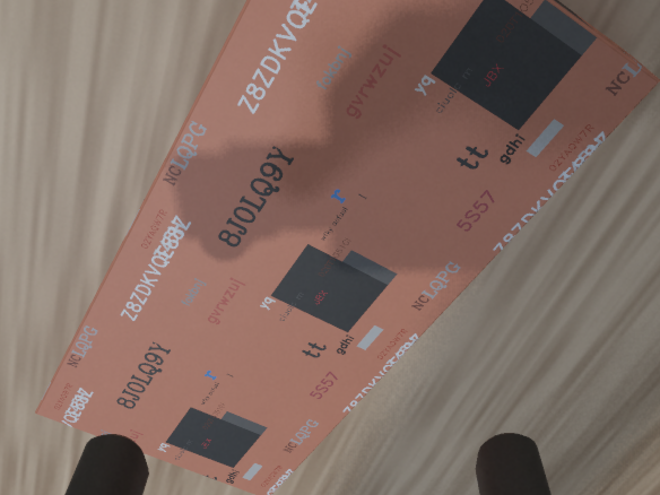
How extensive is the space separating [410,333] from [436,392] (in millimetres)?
56

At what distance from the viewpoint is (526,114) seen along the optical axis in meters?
0.151

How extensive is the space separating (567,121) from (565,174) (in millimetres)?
15

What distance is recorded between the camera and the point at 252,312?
18.9cm

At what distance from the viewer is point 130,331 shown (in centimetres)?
19.5

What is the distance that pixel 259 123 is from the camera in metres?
0.155

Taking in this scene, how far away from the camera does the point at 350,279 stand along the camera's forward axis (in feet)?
0.594

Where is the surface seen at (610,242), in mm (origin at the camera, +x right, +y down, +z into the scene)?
(89, -2, 197)

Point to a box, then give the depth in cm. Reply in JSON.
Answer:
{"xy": [335, 197], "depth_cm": 16.6}

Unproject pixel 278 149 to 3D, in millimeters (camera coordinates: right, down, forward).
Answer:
(-13, -25, 158)

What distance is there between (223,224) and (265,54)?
0.160 feet

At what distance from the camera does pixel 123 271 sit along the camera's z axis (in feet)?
0.597

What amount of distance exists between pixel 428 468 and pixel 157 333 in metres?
0.135

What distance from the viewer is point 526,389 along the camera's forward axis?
235 millimetres

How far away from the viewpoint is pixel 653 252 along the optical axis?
198mm

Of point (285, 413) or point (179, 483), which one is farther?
point (179, 483)
